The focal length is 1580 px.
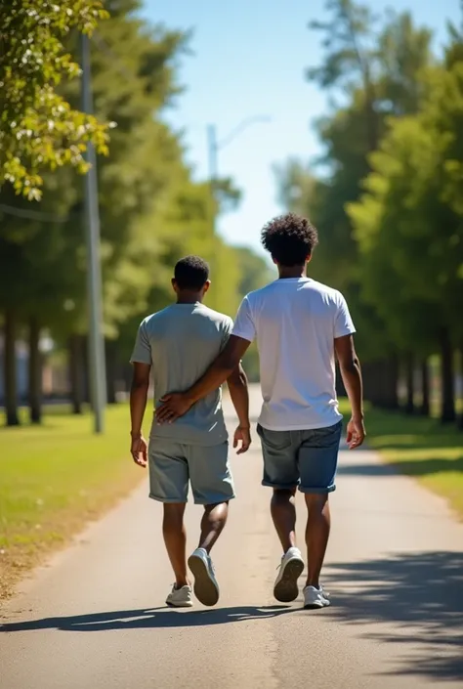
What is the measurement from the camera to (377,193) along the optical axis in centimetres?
5241

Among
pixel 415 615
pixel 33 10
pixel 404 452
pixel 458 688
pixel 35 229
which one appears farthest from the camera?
pixel 35 229

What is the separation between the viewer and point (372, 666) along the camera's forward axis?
7.44 metres

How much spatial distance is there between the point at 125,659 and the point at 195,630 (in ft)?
2.86

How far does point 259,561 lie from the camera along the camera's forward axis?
39.0ft

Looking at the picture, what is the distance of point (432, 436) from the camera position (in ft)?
131

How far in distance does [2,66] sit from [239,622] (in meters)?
6.83

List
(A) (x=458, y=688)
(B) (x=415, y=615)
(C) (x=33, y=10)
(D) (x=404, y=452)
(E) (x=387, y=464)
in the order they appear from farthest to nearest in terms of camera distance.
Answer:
(D) (x=404, y=452) > (E) (x=387, y=464) > (C) (x=33, y=10) > (B) (x=415, y=615) > (A) (x=458, y=688)

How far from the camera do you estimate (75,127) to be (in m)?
14.9

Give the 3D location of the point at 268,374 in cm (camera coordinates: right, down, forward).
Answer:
(22, 18, 927)

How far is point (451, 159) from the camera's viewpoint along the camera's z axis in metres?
32.0

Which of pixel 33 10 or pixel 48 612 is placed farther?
pixel 33 10

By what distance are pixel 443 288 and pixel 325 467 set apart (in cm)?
2862

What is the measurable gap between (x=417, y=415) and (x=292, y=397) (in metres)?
50.5

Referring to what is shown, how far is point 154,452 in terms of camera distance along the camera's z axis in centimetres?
950

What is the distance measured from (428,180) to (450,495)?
18.9 m

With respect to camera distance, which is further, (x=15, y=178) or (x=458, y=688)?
(x=15, y=178)

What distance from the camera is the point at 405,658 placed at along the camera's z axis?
7.66m

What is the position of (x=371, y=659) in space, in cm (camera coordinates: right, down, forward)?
(68, 152, 763)

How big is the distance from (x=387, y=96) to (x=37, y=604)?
57192 mm

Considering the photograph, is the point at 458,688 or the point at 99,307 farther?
the point at 99,307

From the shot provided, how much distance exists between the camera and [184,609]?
9469 millimetres

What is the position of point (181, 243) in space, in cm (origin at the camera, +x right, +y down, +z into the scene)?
(-188, -375, 5875)
